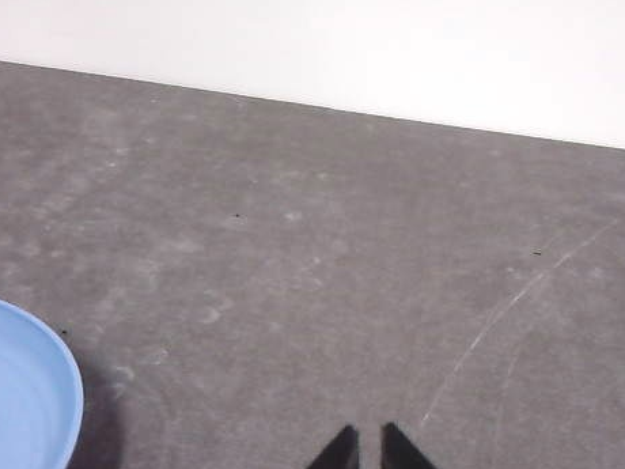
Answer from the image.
sideways move to the blue plate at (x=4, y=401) (centimetres; count right as positive) = -16
